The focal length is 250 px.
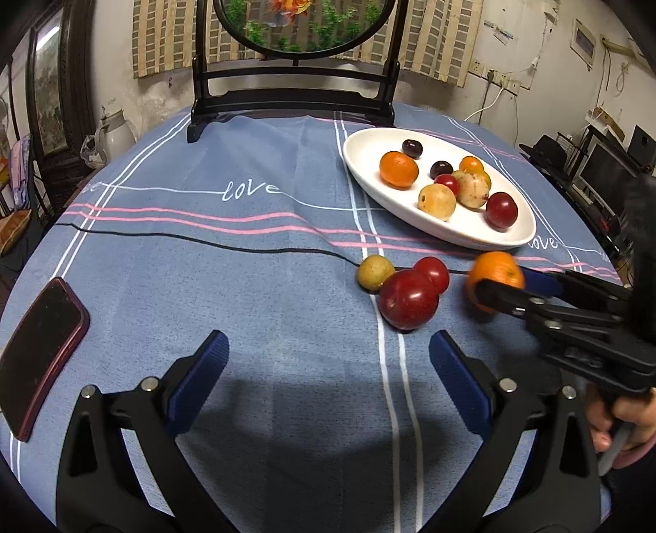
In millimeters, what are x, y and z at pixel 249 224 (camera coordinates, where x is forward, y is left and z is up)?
(208, 67, 31)

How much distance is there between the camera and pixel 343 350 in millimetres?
148

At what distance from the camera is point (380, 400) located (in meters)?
0.127

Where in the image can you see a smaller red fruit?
[432, 273]

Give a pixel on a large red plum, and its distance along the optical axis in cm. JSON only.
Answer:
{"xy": [407, 299], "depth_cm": 14.3}

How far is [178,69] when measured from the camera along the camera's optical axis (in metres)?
0.728

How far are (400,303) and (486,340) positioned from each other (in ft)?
0.288

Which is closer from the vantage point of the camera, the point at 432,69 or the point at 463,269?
the point at 463,269

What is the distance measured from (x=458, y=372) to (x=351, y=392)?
6.9 centimetres

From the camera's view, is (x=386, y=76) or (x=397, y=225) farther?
(x=386, y=76)

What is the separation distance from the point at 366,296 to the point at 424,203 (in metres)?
0.109

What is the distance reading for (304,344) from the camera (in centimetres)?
14.7

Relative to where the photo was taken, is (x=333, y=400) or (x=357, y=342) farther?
(x=357, y=342)

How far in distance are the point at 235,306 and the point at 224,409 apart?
68mm

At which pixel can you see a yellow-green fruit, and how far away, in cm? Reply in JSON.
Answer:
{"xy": [375, 271], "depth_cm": 16.9}

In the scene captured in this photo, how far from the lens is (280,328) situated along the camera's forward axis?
0.152m

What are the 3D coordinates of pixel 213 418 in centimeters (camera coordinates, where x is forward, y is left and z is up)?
(10.7, 6.2, -8.6)

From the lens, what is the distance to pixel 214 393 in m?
0.117

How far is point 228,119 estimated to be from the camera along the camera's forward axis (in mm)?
392

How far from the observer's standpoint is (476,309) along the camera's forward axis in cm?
17.8
